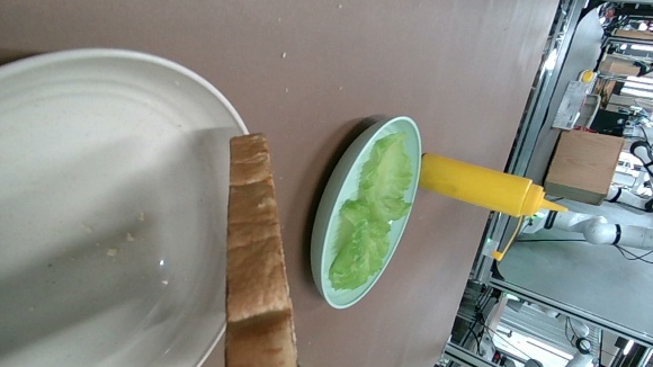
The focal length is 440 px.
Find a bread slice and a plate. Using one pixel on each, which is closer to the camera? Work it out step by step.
Bread slice: at (261, 356), depth ≈ 11.2 cm
Plate: at (81, 160), depth ≈ 18.6 cm
Comparison: 11.2 < 18.6
Closer: bread slice
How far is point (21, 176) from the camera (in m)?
0.17
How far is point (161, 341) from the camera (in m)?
0.26
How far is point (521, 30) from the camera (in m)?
0.85
